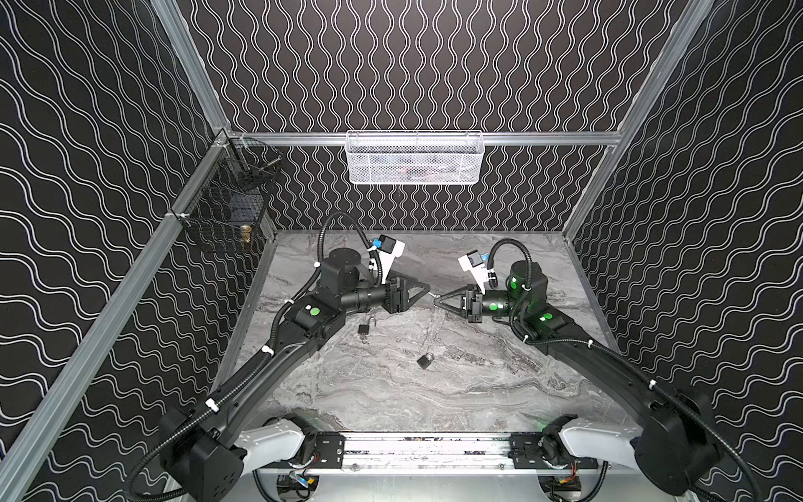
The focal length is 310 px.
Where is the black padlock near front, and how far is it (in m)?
(362, 329), 0.959 m
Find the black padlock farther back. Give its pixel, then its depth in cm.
(424, 361), 89.7 cm
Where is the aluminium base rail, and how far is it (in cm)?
(342, 453), 75.4 cm
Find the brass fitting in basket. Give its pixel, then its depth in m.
(245, 229), 0.825 m
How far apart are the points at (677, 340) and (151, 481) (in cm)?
123.6
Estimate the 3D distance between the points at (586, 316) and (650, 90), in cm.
65.0
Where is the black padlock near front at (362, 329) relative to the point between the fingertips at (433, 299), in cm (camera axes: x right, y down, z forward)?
-19.1, 12.0, 26.3
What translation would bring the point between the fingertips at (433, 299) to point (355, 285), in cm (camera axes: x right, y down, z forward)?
-15.4, -3.9, -12.7
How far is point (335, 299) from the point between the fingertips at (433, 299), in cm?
24.0
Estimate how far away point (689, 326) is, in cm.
71.5
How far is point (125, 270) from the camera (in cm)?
61.2
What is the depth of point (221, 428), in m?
0.399
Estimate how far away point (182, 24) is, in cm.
73.2
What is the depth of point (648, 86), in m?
0.825
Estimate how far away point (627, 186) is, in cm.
93.7
